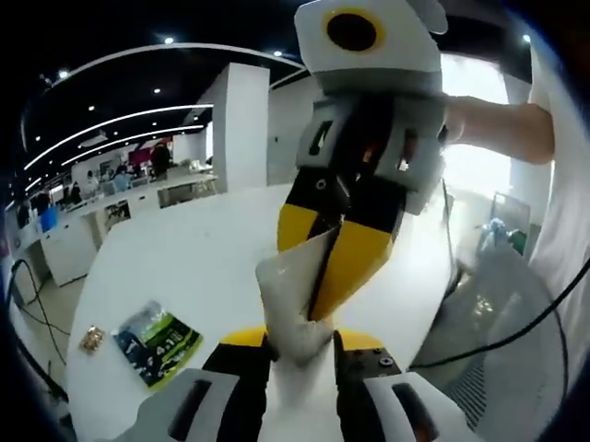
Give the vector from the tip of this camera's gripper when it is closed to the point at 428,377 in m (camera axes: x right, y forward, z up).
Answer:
(0.159, 0.037, -0.122)

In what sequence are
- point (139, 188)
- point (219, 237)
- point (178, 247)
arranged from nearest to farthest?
point (178, 247), point (219, 237), point (139, 188)

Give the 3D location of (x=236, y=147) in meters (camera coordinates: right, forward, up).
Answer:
(-0.931, 2.370, 1.274)

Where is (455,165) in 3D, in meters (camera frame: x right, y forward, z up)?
(1.650, 1.525, 0.811)

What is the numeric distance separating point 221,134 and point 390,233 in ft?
9.440

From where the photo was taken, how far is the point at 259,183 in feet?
9.325

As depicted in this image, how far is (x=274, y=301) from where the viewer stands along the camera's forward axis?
6.7 cm

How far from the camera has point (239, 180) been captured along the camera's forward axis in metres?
2.594

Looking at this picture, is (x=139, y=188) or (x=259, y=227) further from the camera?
(x=139, y=188)

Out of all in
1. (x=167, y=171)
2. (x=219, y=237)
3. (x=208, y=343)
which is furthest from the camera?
(x=167, y=171)

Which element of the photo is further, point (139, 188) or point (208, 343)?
point (139, 188)

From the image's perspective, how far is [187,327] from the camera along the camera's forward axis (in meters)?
0.234

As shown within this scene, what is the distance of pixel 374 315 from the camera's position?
10.98 inches

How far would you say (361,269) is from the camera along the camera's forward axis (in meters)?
0.073

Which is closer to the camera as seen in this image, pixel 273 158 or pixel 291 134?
pixel 291 134

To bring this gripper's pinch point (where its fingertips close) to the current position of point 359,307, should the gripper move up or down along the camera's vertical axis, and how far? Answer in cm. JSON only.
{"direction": "down", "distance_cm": 6.0}

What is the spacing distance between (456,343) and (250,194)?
1079 millimetres

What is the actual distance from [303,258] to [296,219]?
25 mm

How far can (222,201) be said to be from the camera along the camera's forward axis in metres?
0.932

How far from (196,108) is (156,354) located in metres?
5.448

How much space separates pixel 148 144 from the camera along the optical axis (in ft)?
12.000

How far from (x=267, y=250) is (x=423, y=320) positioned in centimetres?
36.7

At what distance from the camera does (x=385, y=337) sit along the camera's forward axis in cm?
23.6

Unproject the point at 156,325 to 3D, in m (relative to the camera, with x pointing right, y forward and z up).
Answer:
(-0.235, 0.222, -0.136)

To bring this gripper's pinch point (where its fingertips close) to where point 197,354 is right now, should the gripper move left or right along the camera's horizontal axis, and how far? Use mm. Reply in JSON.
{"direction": "left", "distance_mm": 138}

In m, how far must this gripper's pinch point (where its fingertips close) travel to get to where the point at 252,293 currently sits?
0.223

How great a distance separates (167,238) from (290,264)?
0.625 meters
